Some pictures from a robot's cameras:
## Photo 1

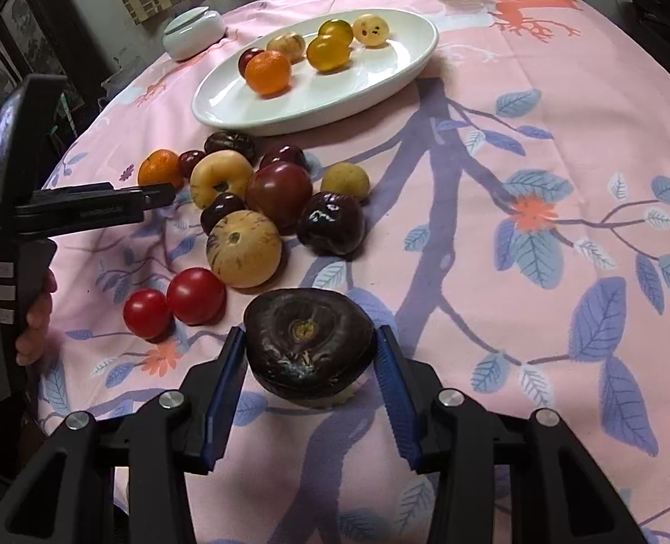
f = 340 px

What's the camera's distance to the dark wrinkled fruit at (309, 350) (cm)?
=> 10.9 cm.
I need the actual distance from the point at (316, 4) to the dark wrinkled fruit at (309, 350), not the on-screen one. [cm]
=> 64.9 cm.
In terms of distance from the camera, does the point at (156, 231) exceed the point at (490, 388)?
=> Yes.
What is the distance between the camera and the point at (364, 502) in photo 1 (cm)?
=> 9.9 cm.
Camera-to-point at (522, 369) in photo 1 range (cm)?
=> 12.1 cm.
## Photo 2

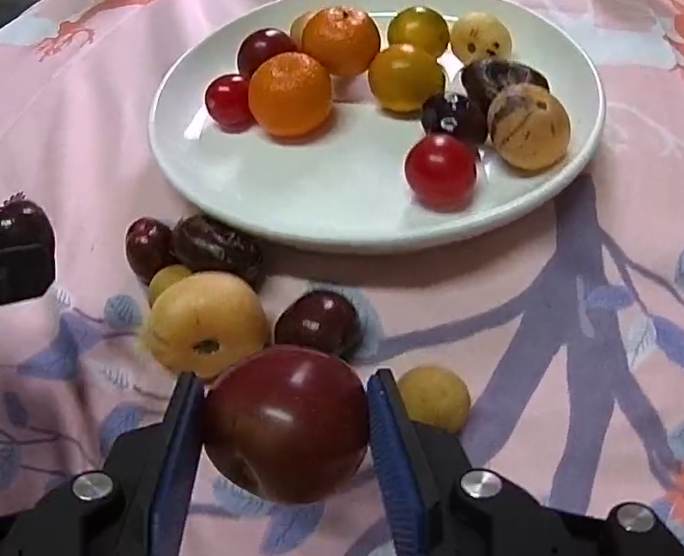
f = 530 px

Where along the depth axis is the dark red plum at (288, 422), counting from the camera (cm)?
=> 11.2 cm.
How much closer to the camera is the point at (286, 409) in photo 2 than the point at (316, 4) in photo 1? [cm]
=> 37.1 cm.
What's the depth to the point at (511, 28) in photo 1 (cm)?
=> 26.2 cm.
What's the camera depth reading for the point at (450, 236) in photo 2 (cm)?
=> 20.2 cm.
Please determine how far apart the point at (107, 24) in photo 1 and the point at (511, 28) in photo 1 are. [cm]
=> 180.9 cm.
